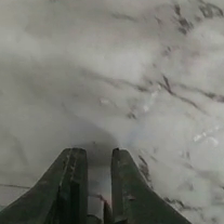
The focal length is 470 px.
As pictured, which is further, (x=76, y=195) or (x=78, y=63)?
(x=78, y=63)

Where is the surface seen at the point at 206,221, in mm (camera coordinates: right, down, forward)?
(33, 39, 168)

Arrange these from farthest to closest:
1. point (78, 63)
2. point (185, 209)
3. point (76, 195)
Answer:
point (185, 209) → point (78, 63) → point (76, 195)

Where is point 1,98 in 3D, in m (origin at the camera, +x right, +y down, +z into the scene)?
(-0.034, -0.004, 0.143)

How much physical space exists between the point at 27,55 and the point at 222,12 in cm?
5.9

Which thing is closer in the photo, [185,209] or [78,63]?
[78,63]

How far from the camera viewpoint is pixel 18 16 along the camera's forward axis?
13.3 centimetres

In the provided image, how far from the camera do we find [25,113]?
0.478ft

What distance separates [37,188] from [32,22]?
2.01 inches

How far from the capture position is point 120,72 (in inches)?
5.62

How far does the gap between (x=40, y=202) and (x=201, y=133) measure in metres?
0.07

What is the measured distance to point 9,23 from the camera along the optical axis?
0.13m

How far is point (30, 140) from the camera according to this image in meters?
0.15

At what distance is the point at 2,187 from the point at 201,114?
0.227ft

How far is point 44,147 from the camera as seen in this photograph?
0.496 feet

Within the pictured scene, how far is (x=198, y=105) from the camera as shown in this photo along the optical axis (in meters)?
0.15

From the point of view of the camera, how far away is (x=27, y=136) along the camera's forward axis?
149 mm

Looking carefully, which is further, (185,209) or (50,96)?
(185,209)

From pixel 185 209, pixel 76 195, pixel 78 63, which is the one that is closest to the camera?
pixel 76 195

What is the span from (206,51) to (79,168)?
52 mm

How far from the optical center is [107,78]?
143 mm

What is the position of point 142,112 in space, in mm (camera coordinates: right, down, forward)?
(10, 0, 149)

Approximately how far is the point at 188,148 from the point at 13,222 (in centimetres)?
8.1
